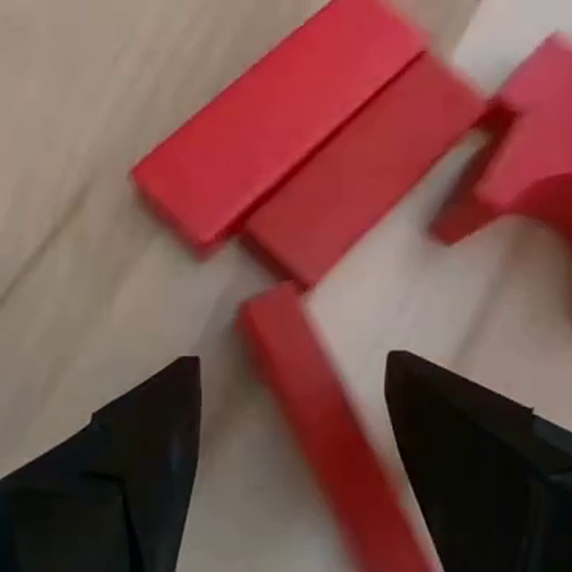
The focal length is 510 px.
How should I move — left/right, up/down — so the gripper aims at the narrow red block located at (323, 417), in centimeters?
=> Jog 0.7 centimetres to the right and 1.1 centimetres down.
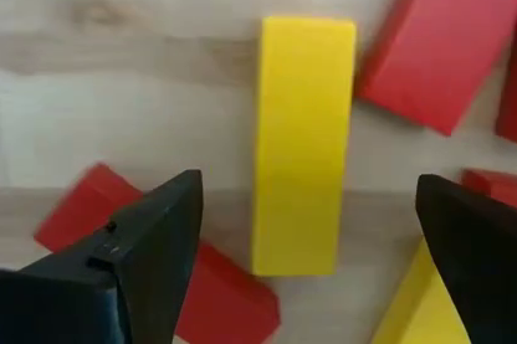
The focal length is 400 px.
How should I move — left/right, up/down — so the gripper aims at the yellow block located at (303, 139), in centimeters?
=> Jog 0.2 centimetres to the left and 1.4 centimetres up.
